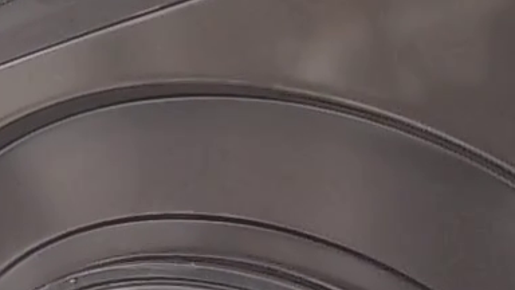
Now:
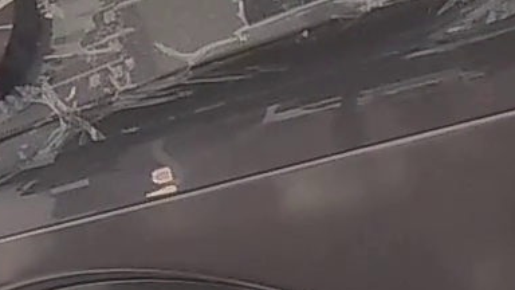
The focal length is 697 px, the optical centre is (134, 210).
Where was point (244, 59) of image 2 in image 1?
out of view
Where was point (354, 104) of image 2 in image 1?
out of view
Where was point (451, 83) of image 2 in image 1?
out of view
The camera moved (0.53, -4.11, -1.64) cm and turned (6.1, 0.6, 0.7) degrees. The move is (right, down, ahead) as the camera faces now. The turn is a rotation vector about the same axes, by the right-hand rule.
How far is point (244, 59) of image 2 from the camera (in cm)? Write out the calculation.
Match in image 1: out of view, so can't triangulate
Estimated depth ≈ 21.5 cm
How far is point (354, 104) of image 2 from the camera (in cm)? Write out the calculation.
Match in image 1: out of view, so can't triangulate
Estimated depth ≈ 20.7 cm
